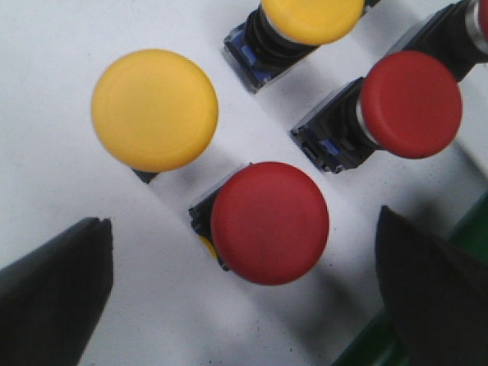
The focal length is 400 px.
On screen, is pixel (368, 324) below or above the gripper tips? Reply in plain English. In the photo, pixel (368, 324) is below the gripper tips.
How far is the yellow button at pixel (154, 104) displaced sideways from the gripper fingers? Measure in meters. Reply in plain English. The side-to-side move that centers the gripper on the yellow button at pixel (154, 104) is 0.027 m left.
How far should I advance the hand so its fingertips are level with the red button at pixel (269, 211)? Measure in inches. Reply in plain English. Looking down the gripper's axis, the fingertips are behind the red button at pixel (269, 211) by 0.6 in.
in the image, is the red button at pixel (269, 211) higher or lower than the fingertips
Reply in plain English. The red button at pixel (269, 211) is higher in the image.
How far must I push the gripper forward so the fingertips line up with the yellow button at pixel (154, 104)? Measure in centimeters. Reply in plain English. The forward distance from the fingertips along the gripper's axis to the yellow button at pixel (154, 104) is 2.4 cm.
